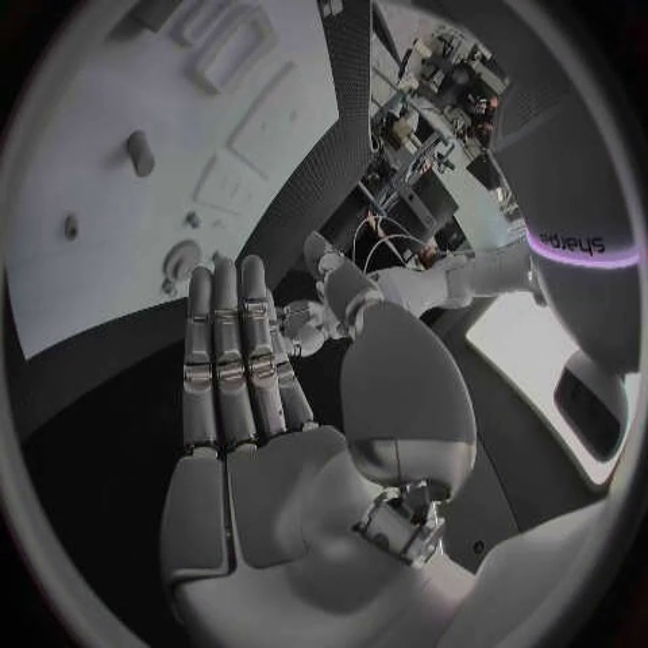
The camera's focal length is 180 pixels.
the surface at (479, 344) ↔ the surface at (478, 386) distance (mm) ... 408
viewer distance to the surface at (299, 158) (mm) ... 279
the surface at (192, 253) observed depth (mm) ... 219
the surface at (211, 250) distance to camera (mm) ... 274
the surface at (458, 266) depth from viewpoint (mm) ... 376
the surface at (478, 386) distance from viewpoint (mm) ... 1381
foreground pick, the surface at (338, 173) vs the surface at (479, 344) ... surface at (338, 173)
